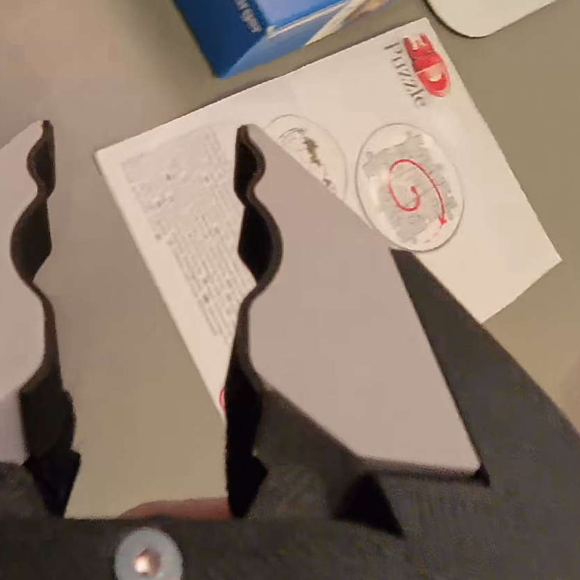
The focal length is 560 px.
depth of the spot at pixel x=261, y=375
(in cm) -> 7.6 centimetres
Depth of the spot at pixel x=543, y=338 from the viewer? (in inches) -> 13.0 inches
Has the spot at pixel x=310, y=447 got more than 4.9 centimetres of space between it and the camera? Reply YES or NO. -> YES
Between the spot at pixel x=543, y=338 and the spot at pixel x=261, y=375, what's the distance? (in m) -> 0.282 metres
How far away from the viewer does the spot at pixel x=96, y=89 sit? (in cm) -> 20.7 centimetres
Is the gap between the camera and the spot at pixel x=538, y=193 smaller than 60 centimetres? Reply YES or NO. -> YES
